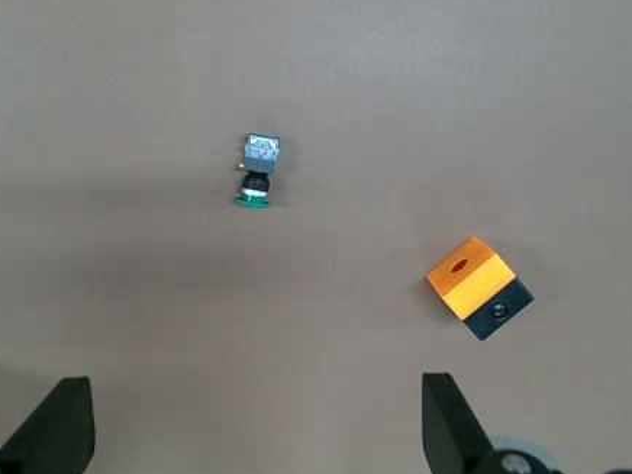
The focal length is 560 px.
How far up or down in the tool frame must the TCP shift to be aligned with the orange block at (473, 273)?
Down by 3.2 inches
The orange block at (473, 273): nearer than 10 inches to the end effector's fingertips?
No
